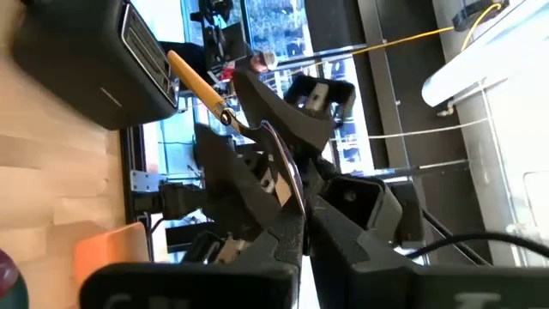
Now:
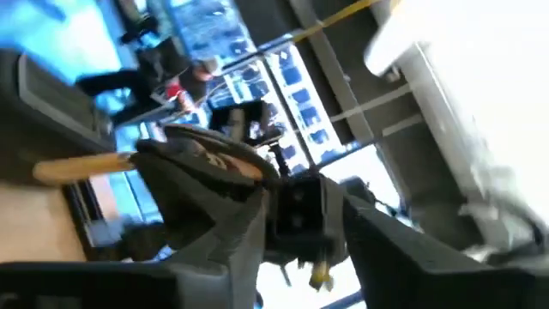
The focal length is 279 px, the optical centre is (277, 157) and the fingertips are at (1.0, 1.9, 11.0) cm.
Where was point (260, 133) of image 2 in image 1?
[335, 117]
